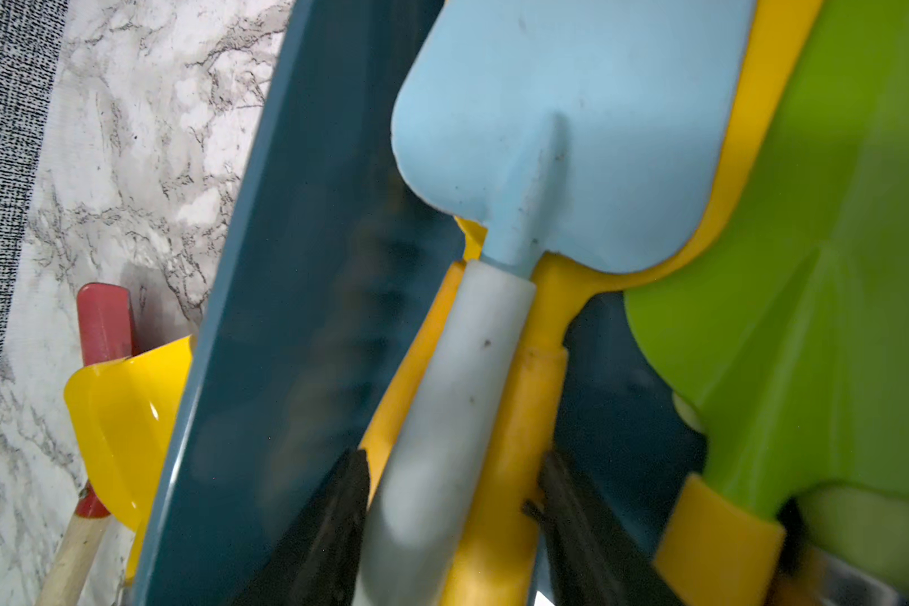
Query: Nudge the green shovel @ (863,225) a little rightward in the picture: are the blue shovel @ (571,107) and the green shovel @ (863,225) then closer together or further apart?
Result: Further apart
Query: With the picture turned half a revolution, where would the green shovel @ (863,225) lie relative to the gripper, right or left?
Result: Left
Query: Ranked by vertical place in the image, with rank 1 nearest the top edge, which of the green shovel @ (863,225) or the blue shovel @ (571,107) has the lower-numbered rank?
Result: The blue shovel
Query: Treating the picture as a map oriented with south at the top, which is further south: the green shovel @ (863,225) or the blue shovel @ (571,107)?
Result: The blue shovel
